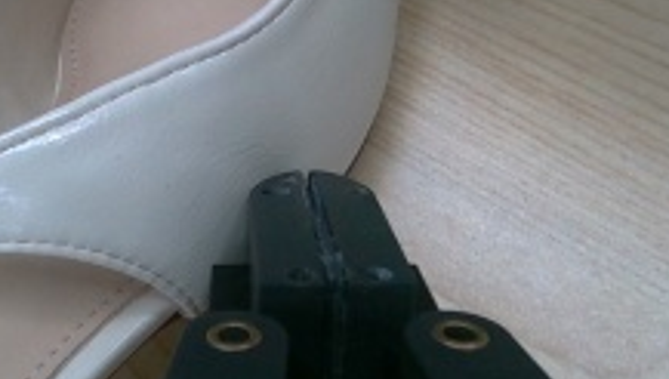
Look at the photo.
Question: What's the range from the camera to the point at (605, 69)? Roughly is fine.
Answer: 0.13 meters

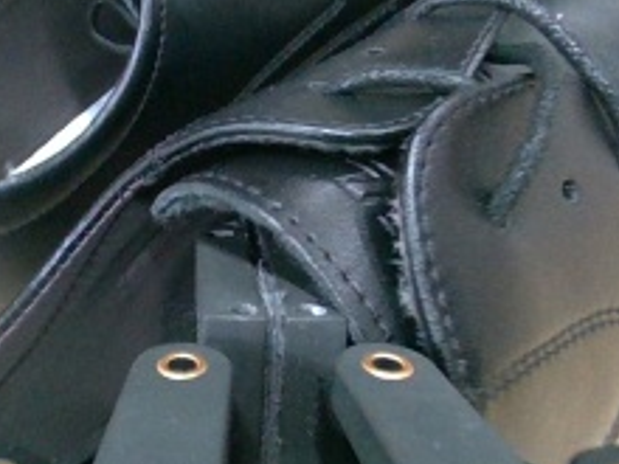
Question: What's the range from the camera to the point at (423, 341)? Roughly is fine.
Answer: 0.09 meters

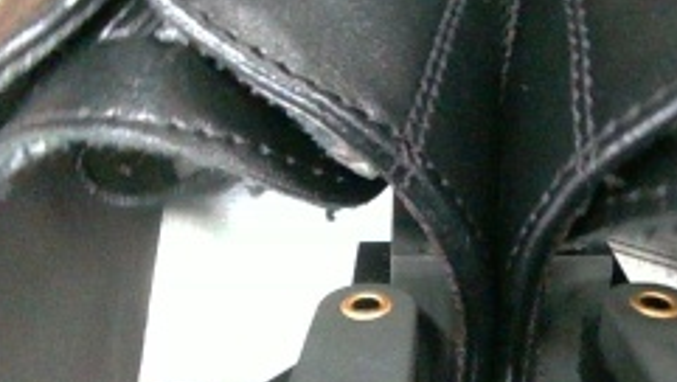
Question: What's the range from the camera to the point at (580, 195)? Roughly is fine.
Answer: 0.07 meters

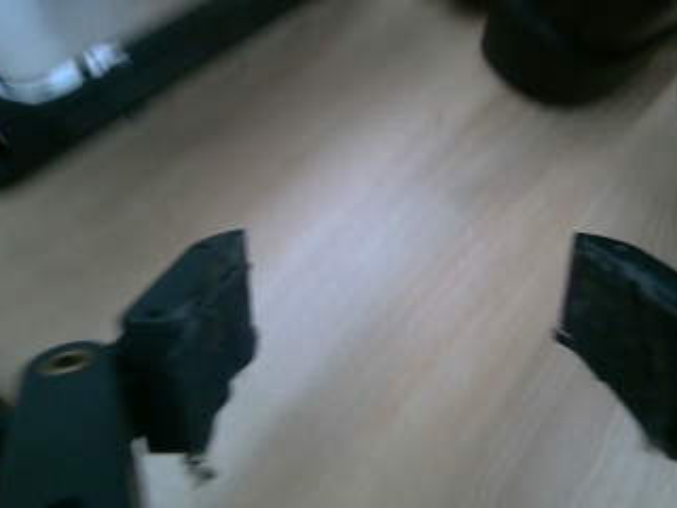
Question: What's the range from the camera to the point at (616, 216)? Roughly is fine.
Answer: 0.23 meters

